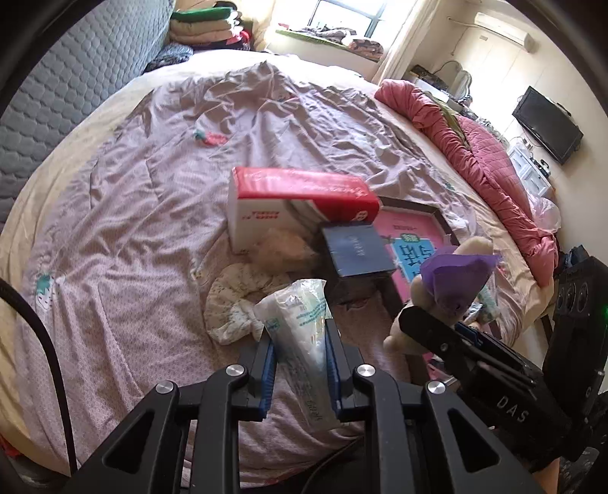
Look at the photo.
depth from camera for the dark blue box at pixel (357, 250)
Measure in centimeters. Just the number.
25
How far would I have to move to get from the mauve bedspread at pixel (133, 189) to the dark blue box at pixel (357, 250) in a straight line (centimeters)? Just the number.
33
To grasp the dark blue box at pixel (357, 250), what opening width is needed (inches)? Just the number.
3
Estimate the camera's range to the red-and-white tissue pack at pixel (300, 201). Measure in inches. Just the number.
9
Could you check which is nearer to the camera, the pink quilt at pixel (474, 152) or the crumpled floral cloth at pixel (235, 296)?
crumpled floral cloth
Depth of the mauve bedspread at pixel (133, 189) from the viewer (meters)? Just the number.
0.27
